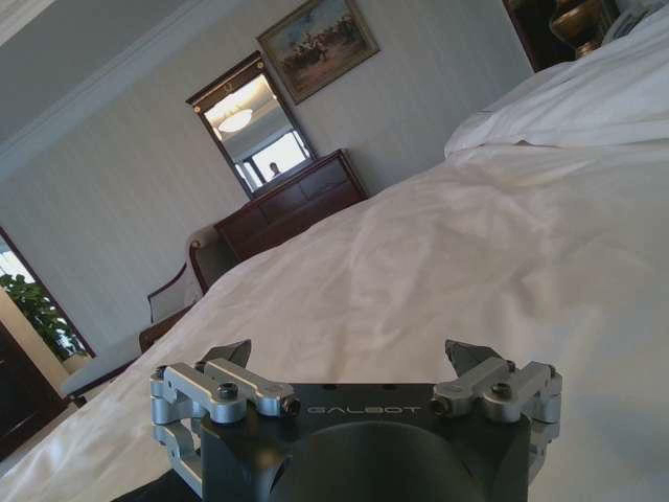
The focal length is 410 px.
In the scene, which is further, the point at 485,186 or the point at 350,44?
the point at 350,44

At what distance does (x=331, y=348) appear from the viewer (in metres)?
0.44

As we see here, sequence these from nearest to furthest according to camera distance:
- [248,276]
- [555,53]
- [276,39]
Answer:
[248,276] → [555,53] → [276,39]

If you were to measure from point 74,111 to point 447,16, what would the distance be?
322.2 cm

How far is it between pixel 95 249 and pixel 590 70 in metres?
4.23

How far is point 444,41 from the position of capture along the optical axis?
3.16 m

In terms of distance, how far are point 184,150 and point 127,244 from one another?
42.81 inches

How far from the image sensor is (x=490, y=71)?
317.7cm

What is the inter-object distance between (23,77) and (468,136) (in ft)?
10.62

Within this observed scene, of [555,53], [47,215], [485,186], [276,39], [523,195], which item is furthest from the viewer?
[47,215]

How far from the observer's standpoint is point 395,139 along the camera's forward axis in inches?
133.23

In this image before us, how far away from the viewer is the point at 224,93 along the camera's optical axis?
3.40 metres

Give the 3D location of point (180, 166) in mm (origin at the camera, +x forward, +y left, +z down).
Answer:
(3638, 1331, -786)

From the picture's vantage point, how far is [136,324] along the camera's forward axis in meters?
4.08

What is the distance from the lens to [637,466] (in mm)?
162

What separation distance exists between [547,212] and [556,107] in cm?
31.4

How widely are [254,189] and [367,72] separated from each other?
4.430 feet

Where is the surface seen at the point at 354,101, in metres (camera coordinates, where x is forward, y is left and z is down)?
(3.346, -0.205, -1.253)

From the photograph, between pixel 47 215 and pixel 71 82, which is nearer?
pixel 71 82

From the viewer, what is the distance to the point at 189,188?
3679 mm

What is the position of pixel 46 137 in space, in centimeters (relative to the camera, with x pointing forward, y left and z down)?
(366.2, 255.5, -106.2)

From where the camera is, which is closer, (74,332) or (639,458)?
(639,458)

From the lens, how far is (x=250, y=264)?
143.6cm
